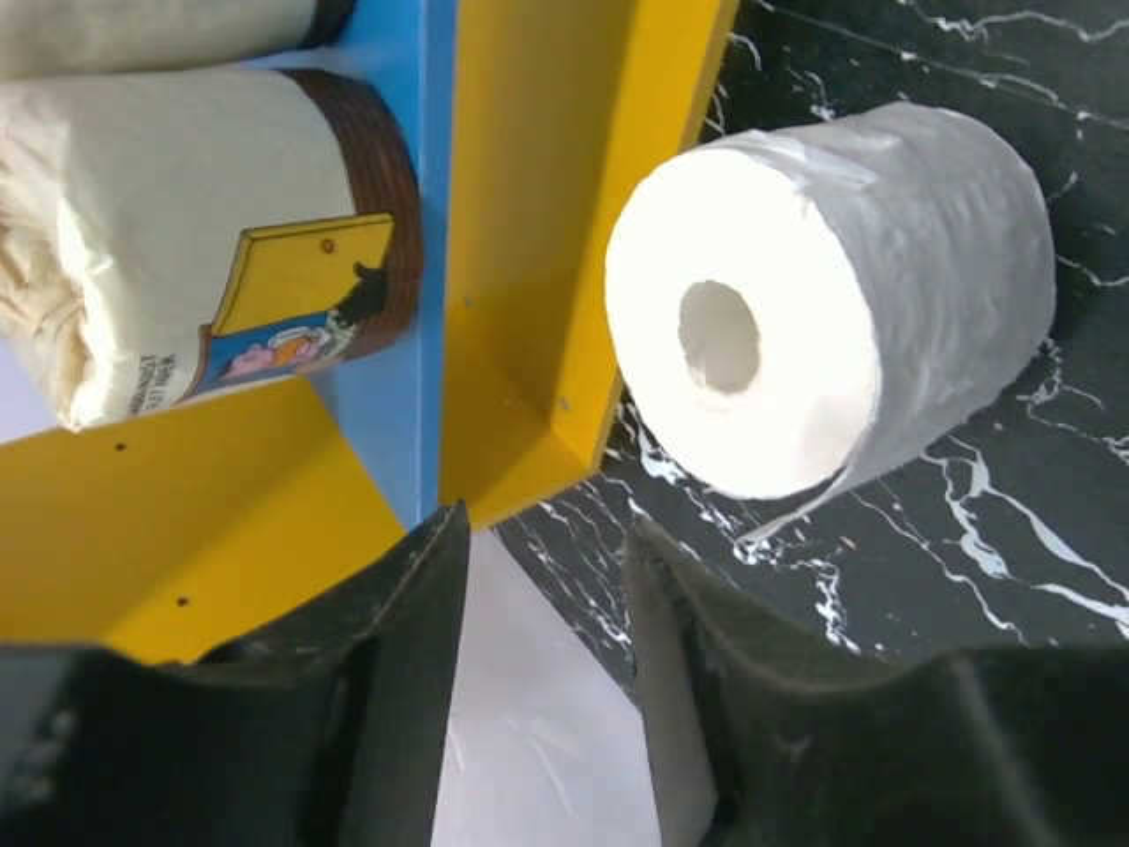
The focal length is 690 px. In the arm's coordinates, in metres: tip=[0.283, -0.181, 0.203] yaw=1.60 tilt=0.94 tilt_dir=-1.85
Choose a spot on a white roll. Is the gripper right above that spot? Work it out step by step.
White roll: pixel (829, 299)
Spot straight below the gripper: (802, 382)
Gap right in the picture ≈ 0.002 m
Gap up in the picture ≈ 0.026 m
Picture right, in the arm's axes = (cos(yaw), sin(yaw)) = (cos(1.60), sin(1.60)) = (-0.029, 1.000)
Picture up, in the arm's axes = (-sin(yaw), cos(yaw)) = (-1.000, -0.029)
Move = gap right * picture right + gap up * picture up = 0.002 * (-0.029, 1.000) + 0.026 * (-1.000, -0.029) = (-0.026, 0.001) m
Goal = tip + move = (0.283, -0.181) + (-0.026, 0.001) = (0.257, -0.180) m
Length of the move = sqrt((-0.026)^2 + 0.001^2) = 0.026 m
Lined up (within 0.02 m)? 0.026 >= 0.02, so no
